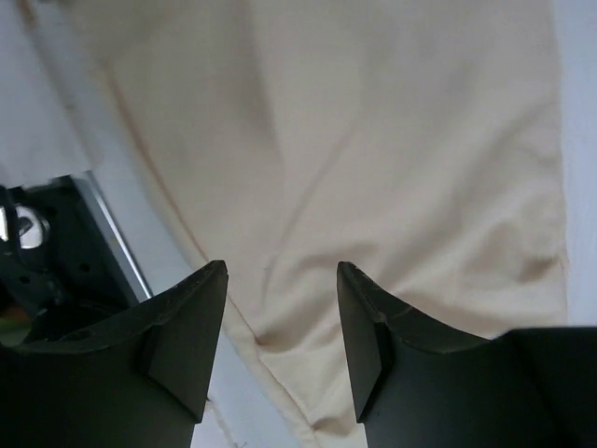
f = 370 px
Question: distance camera the spot at (x=108, y=66)
Answer: 7.0 inches

Question: I'd like the distance from the camera to the spot at (x=291, y=305).
Answer: 10.0 inches

Question: Say how far the spot at (x=242, y=184) is from the spot at (x=248, y=115).
Answer: 1.5 inches

